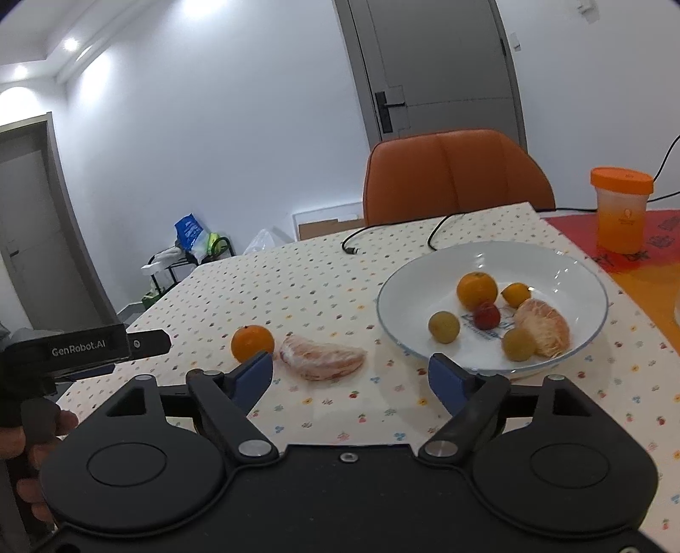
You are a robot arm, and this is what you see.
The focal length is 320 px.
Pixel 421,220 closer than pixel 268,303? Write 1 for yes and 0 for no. 0
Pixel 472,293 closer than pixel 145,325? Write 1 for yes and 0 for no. 1
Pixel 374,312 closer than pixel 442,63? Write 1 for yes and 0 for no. 1
